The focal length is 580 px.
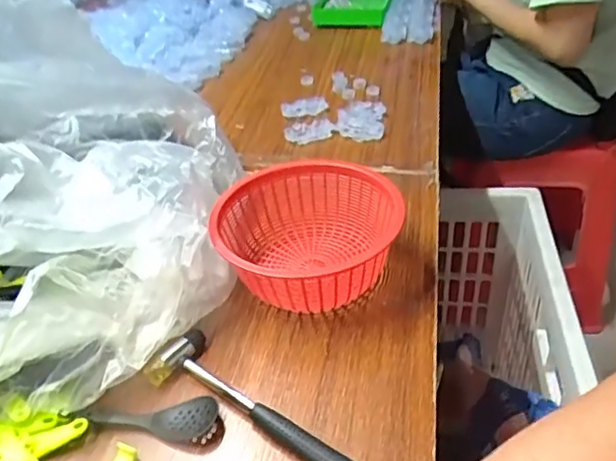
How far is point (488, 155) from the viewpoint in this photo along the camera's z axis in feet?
3.71

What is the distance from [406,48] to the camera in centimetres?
102.6

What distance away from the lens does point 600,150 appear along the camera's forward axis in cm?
112.4

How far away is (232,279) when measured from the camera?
0.58 m

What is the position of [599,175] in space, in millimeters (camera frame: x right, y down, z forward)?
(581, -110, 1162)

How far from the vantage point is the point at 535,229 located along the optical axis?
0.89 meters

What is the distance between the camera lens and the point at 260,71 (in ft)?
3.37

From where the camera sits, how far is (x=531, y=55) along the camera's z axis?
1.01 metres

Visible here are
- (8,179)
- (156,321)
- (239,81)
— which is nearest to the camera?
(8,179)

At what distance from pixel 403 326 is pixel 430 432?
0.11 m

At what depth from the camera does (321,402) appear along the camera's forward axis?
1.566 feet

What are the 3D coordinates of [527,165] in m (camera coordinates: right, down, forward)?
(0.430, -0.127, 1.144)

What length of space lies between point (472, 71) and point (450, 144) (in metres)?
0.15

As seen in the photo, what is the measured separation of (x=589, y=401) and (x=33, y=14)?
0.65 meters

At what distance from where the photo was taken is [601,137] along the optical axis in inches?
44.17

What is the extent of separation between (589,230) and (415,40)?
565mm

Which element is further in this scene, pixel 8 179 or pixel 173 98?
pixel 173 98

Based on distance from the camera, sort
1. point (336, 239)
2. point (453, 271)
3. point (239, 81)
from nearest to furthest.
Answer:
point (336, 239) < point (239, 81) < point (453, 271)

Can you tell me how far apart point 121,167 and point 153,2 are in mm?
778

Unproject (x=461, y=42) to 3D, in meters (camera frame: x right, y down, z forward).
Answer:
(0.391, -0.481, 1.487)

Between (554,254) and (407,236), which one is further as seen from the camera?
(554,254)

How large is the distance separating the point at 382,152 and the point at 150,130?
303 mm

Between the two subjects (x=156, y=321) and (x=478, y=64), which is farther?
(x=478, y=64)
